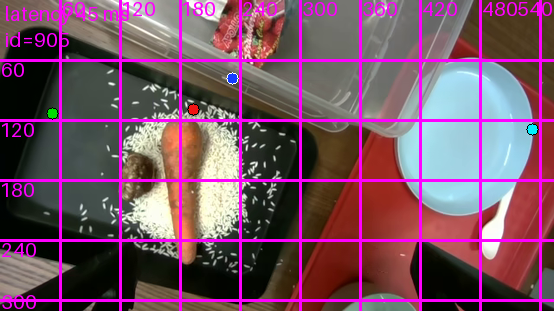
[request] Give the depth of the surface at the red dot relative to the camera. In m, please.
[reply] approximately 0.282 metres
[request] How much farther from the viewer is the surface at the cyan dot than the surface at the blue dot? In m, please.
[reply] approximately 0.057 metres
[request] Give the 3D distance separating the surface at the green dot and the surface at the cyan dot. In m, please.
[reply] approximately 0.527 metres
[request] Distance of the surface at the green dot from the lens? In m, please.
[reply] approximately 0.258 metres
